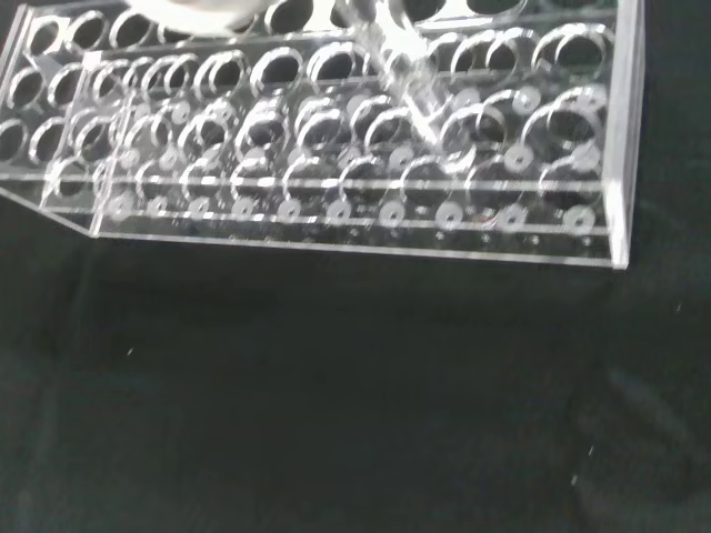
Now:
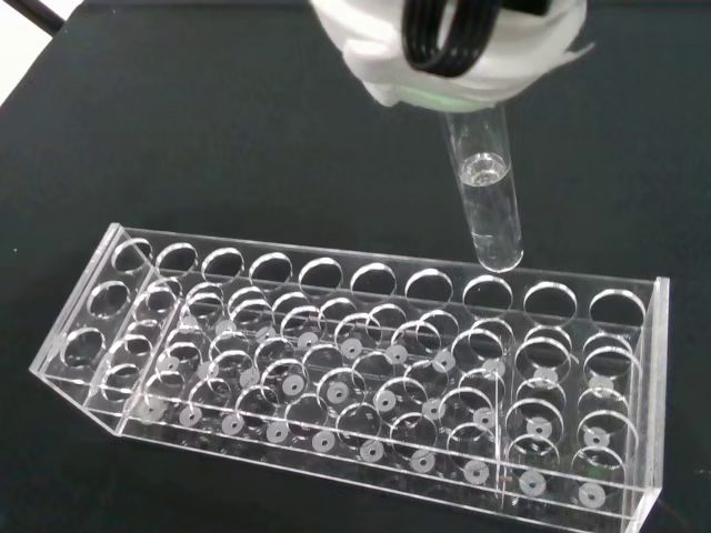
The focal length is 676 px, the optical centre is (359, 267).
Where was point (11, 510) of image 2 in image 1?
[12, 318]
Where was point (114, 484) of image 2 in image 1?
[99, 281]
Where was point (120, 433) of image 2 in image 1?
[96, 233]
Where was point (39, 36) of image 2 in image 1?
out of view
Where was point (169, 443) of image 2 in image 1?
[145, 236]
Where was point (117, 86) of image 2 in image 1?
out of view
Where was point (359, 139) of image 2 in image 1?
out of view
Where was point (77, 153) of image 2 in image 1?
out of view
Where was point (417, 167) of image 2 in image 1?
out of view
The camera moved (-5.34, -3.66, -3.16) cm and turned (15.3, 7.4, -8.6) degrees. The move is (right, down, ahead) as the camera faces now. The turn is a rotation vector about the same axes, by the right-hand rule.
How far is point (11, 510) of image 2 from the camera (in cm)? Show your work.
In image 1: (12, 318)
Lens distortion: small
With the camera's turn undone = (12, 318) rotated by (-15.3, -7.4, 8.6) degrees = (-147, 451)
Shift in x = -147 - 11 = -158 px
Pixels from centre = -147 - 359 = -506 px
Depth = (focal length * move right - pixels from centre * move ahead) / shift = (676 * (-5.34) - (-506) * (-3.16)) / (-158) = (-3609.84 - 1598.96) / (-158) = -5208.8 / (-158) = 33.0 cm
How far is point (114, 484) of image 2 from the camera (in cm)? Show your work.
In image 1: (99, 281)
Lens distortion: small
With the camera's turn undone = (99, 281) rotated by (-15.3, -7.4, 8.6) degrees = (-32, 422)
Shift in x = -32 - 114 = -146 px
Pixels from centre = -32 - 359 = -391 px
Depth = (focal length * move right - pixels from centre * move ahead) / shift = (676 * (-5.34) - (-391) * (-3.16)) / (-146) = (-3609.84 - 1235.56) / (-146) = -4845.4 / (-146) = 33.2 cm
